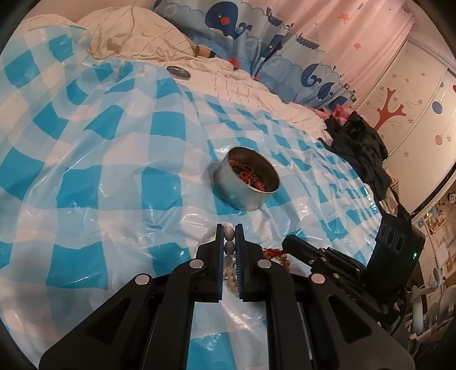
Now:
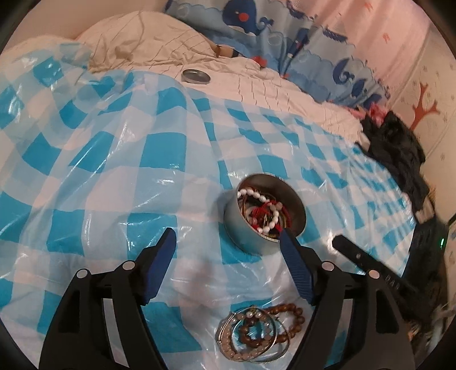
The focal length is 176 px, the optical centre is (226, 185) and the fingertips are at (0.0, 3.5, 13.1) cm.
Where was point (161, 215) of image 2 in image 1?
[168, 173]
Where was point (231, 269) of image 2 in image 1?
[225, 218]
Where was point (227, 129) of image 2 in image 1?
[210, 117]
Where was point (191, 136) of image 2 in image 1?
[188, 117]
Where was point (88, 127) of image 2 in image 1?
[95, 103]
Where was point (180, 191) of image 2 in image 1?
[183, 155]
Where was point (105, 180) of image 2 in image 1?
[121, 141]
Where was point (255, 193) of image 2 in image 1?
[237, 163]
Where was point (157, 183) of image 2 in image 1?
[165, 147]
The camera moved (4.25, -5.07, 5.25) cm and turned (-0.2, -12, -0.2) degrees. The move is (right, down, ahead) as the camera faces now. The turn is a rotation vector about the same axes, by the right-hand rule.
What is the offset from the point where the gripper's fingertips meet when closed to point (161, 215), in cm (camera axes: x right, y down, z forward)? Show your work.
Same point in image 1: (168, 173)
Lens distortion: small
Corrected for the turn = (168, 173) rotated by (0.2, 12, 0.2) degrees = (207, 173)
Shift in x = 207 - 161 = 46 px
Pixels from centre = 207 - 226 = -19 px
Depth = (focal length * move right - pixels from centre * move ahead) / shift = (176 * 4.25 - (-19) * 5.25) / 46 = (748 - (-99.75)) / 46 = 847.75 / 46 = 18.4 cm
Right of the camera ~ -7.2 cm
Down from the camera ~ 3.3 cm
Offset = (right, down, depth) - fingertips = (-7.2, 3.3, 18.4) - (0.0, 3.5, 13.1) = (-7.2, -0.2, 5.3) cm
Would closing now pinch that exact spot? no
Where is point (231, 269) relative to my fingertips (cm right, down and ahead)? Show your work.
Same point in image 1: (225, 218)
Lens distortion: too large to triangulate
Depth by eye ~ 18.5 cm
Right of the camera ~ 0.6 cm
Down from the camera ~ 9.6 cm
Offset = (right, down, depth) - fingertips = (0.6, 9.6, 18.5) - (0.0, 3.5, 13.1) = (0.6, 6.1, 5.4) cm
Would closing now pinch that exact spot? no
